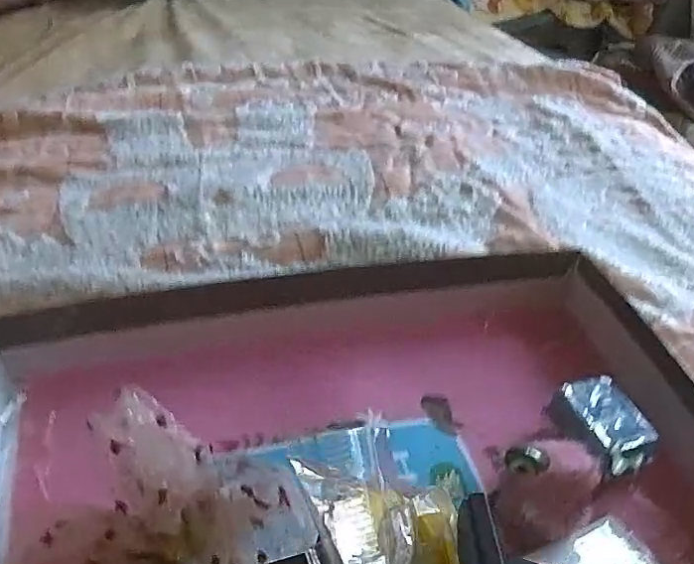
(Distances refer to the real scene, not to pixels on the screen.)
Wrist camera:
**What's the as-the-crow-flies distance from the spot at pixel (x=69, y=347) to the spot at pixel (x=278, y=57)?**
Going straight from the spot at pixel (x=69, y=347) to the spot at pixel (x=278, y=57) covers 0.511 m.

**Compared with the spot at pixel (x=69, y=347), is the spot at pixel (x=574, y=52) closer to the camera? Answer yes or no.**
no

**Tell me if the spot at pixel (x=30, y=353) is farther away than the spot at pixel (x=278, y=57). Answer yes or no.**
no

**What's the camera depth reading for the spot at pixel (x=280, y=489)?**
The spot at pixel (x=280, y=489) appears at a camera distance of 0.186 m.

